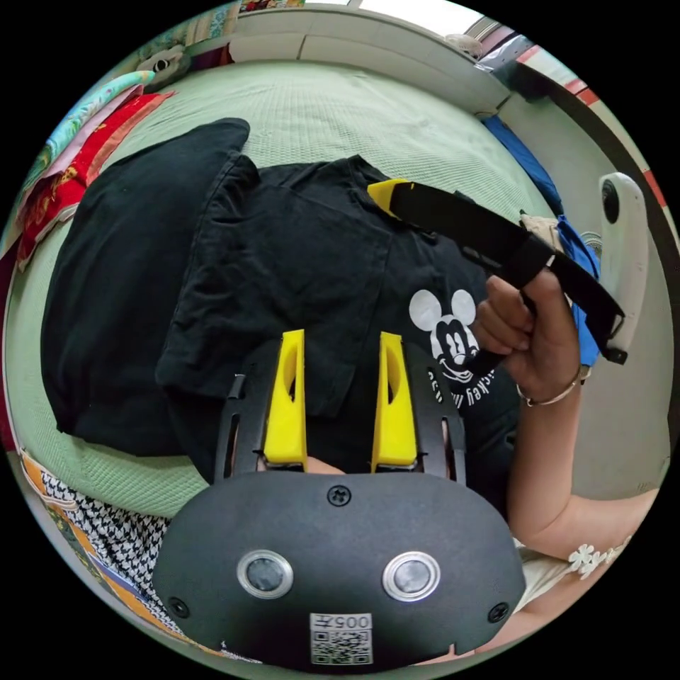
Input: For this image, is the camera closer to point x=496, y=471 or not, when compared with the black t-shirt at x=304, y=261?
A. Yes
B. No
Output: B.
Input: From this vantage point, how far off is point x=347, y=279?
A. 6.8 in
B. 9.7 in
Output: B.
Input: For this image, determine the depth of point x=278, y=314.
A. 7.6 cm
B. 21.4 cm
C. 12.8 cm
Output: B.
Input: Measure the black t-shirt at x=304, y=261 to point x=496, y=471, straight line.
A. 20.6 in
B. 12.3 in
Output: A.
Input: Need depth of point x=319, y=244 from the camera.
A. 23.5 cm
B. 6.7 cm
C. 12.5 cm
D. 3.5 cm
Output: A.
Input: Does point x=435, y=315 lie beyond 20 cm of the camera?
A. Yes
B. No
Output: A.
